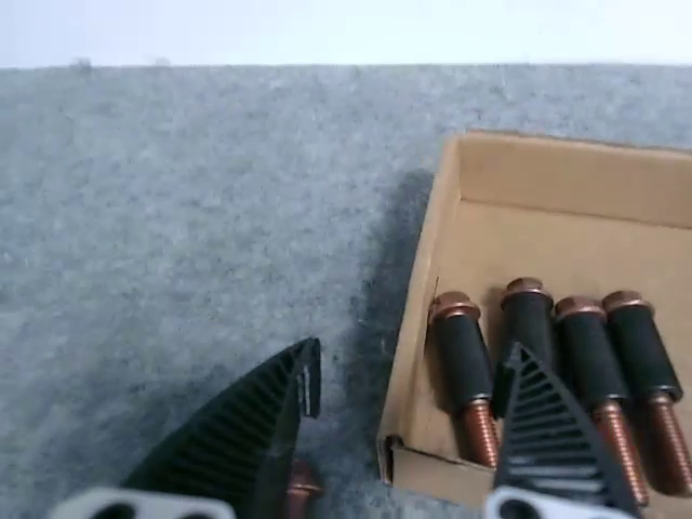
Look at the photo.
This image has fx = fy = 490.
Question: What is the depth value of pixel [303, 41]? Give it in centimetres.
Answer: 35.5 cm

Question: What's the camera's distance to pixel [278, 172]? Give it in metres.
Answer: 0.281 m

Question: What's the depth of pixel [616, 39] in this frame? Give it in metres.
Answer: 0.339 m

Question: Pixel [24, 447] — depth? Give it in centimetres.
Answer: 17.7 cm

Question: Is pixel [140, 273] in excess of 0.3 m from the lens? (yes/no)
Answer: no

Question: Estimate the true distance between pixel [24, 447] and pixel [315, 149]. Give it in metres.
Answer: 0.203 m

